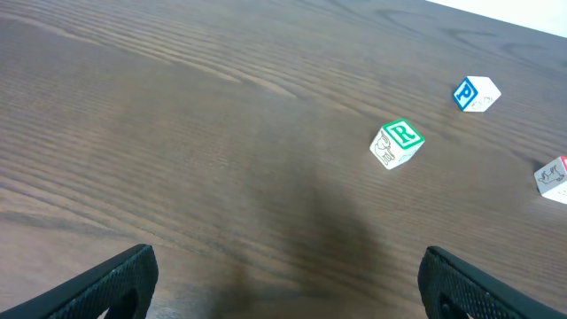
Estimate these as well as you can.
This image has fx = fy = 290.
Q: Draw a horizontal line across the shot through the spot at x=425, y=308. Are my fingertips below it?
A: no
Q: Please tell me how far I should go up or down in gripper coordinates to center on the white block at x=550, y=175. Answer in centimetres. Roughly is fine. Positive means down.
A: 6
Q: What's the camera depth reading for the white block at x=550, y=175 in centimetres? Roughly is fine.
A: 27
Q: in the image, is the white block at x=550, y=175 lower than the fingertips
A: no
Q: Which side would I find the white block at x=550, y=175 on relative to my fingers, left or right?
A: right
